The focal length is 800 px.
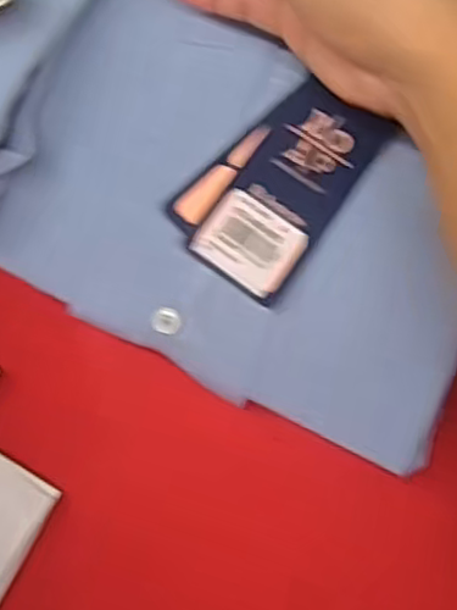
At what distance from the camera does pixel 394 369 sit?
322mm

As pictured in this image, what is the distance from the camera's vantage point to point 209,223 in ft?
1.049

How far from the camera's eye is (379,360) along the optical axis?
323 mm

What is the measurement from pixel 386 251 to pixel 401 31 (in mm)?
99

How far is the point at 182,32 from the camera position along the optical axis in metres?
0.344

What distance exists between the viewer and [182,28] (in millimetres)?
345

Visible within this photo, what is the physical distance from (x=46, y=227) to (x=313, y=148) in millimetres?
116

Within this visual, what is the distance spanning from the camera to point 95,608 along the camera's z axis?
352 millimetres

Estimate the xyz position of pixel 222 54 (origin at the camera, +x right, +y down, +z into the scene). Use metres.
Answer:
(-0.002, -0.112, 0.345)

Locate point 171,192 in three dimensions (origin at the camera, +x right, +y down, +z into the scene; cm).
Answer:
(-2.4, -4.7, 32.5)

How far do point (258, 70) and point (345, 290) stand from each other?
0.340 feet

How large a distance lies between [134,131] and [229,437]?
143 millimetres

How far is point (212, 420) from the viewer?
0.372 meters

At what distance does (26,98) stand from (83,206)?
52 millimetres

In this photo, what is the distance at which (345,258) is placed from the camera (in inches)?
12.80

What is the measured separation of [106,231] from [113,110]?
0.177ft

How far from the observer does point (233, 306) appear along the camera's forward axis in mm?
320

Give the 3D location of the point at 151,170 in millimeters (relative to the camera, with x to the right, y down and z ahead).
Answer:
(-32, -56, 327)
